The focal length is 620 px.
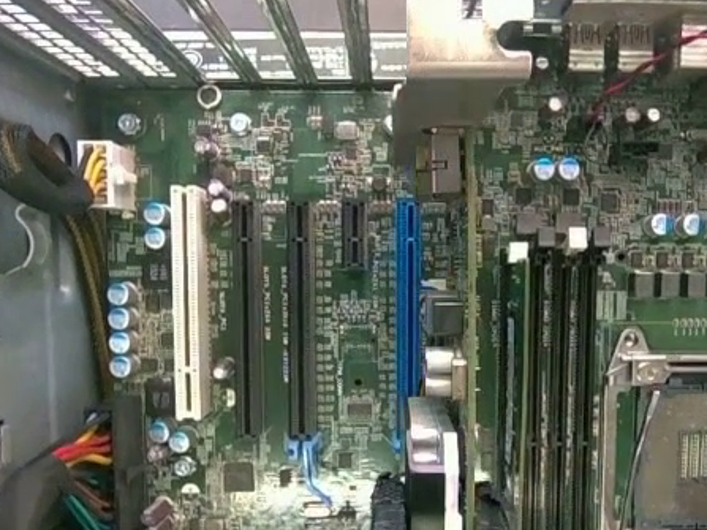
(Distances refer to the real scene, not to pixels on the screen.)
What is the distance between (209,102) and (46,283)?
0.289ft

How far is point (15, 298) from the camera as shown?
202 mm

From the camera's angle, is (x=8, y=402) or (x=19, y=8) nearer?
(x=19, y=8)

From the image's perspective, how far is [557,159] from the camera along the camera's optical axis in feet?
0.778

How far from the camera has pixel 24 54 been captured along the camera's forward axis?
8.08 inches

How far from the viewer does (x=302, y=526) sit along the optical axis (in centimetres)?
24.2

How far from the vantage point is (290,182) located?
0.243 meters

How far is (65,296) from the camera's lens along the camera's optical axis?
23.0 centimetres

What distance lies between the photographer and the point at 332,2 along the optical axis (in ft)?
0.550

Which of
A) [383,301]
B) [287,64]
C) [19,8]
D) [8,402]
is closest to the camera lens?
[19,8]

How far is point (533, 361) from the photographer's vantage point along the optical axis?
23.5cm

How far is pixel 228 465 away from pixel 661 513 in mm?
174

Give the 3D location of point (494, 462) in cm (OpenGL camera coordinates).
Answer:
(5.5, -7.8, -23.7)

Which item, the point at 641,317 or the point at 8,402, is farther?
the point at 641,317

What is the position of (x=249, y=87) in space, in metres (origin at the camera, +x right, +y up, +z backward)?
(-0.039, 0.066, -0.243)

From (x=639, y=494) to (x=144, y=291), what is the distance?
0.210 m

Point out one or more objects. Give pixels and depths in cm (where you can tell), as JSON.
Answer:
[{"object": "gpu", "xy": [437, 475], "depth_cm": 12.9}, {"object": "silver end bracket", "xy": [456, 45]}]

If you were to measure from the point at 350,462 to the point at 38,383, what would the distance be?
11.3 cm
